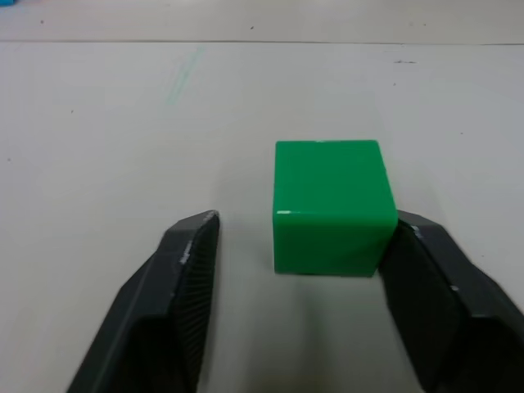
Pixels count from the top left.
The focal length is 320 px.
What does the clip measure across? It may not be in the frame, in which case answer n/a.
n/a
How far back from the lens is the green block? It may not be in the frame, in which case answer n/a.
approx. 0.079 m
